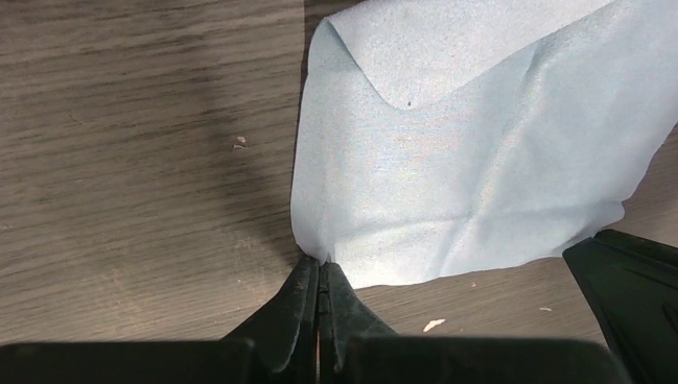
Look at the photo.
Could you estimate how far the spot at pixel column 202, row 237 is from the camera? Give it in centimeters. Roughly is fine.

13 centimeters

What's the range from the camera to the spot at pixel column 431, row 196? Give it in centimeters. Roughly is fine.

14 centimeters

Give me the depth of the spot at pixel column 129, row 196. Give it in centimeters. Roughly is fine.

11 centimeters

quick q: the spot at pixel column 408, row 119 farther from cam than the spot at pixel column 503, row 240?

No

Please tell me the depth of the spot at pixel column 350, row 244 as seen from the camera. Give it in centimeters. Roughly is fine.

15 centimeters

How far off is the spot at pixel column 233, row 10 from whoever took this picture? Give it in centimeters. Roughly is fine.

9 centimeters

